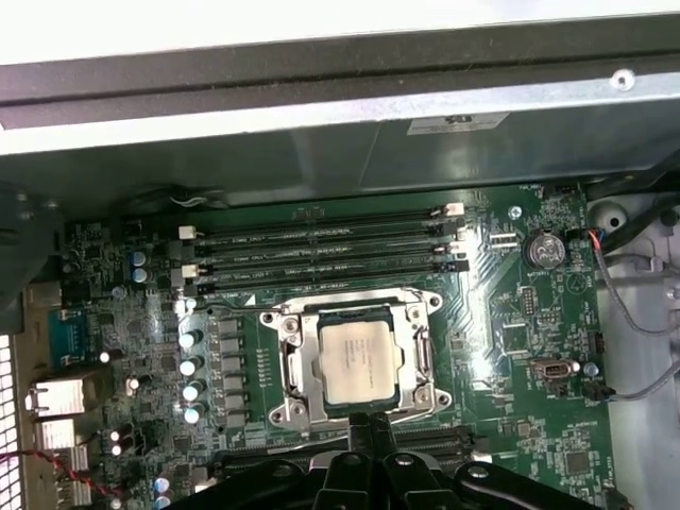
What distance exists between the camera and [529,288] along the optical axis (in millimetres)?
241

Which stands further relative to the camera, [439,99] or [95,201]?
[95,201]

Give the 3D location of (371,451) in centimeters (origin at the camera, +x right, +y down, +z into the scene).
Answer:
(0.9, 5.6, 12.3)

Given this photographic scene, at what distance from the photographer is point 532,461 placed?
0.24m

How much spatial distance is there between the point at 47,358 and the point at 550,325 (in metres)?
0.28

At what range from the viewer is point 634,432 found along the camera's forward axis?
25.5 centimetres

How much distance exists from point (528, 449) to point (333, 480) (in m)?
0.19

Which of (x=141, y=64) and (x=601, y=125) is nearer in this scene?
(x=141, y=64)

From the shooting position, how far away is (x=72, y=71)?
88mm

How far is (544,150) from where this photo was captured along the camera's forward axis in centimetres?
17.8

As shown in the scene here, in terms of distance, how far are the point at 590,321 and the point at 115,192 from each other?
260 mm

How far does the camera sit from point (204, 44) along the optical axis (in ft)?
0.29

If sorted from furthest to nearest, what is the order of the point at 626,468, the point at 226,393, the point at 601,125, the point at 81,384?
the point at 626,468
the point at 226,393
the point at 81,384
the point at 601,125

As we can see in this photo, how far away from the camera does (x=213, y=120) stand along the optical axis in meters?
0.09

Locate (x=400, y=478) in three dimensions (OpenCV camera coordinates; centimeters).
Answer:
(1.5, 5.2, 10.0)

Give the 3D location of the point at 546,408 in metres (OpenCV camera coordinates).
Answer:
(0.119, 0.085, 0.240)

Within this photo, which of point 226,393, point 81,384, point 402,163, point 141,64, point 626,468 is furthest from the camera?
point 626,468

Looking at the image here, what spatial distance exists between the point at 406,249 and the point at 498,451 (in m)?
0.13

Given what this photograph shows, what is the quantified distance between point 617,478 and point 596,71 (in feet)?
0.86

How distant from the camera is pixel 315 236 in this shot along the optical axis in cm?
23.7

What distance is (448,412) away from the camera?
23.8cm

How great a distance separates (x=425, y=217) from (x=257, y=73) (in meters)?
0.16
